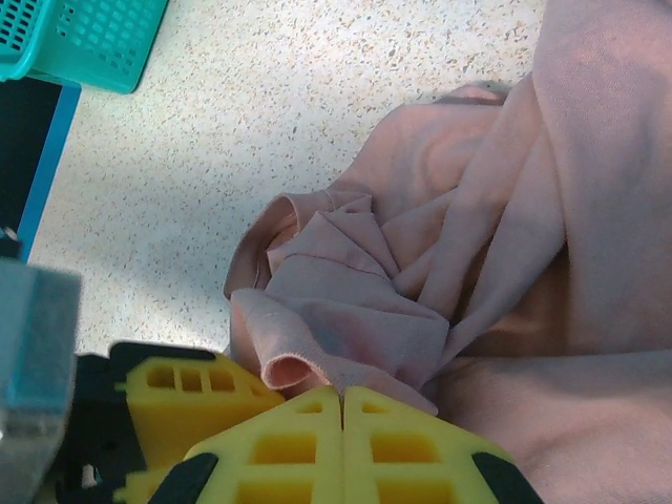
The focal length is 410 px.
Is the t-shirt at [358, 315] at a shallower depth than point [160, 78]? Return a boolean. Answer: True
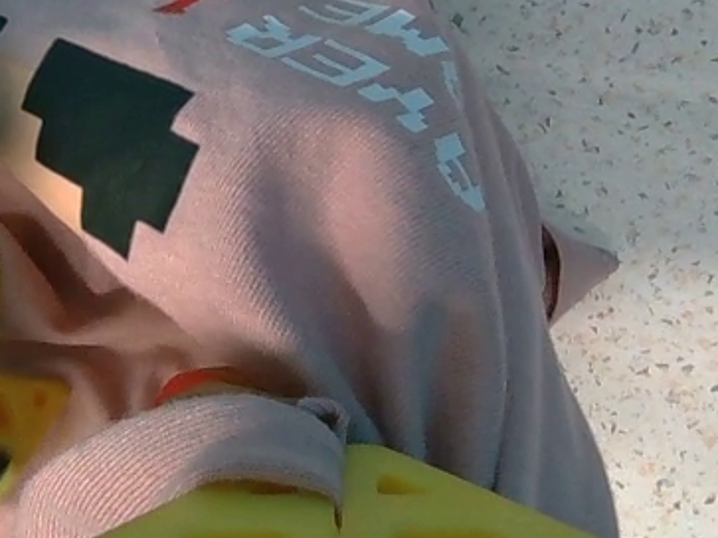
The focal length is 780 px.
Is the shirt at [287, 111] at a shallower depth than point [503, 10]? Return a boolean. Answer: True
